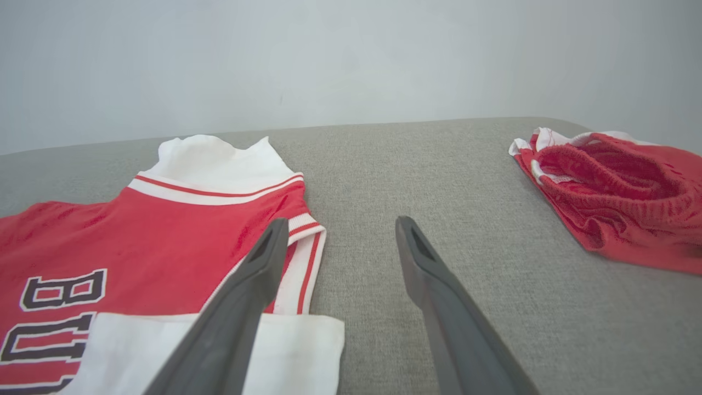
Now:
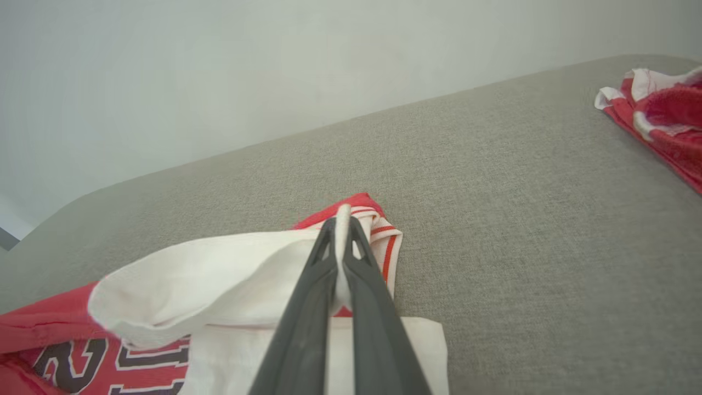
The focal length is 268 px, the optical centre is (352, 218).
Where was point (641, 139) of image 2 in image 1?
[535, 183]
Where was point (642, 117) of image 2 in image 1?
[536, 164]
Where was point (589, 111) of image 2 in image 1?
[503, 155]
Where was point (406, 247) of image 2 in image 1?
[333, 243]
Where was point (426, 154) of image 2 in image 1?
[368, 169]
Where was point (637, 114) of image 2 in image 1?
[533, 162]
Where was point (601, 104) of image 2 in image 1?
[513, 151]
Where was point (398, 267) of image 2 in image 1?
[323, 259]
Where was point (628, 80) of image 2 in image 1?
[535, 135]
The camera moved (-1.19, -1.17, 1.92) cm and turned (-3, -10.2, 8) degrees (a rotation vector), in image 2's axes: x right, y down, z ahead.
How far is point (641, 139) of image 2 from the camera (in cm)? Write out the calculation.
In image 1: (535, 183)
Lens distortion: too large to triangulate
Estimated depth ≈ 18.0 cm
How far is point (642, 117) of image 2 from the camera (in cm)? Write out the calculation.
In image 1: (536, 164)
Lens distortion: too large to triangulate
Estimated depth ≈ 16.8 cm
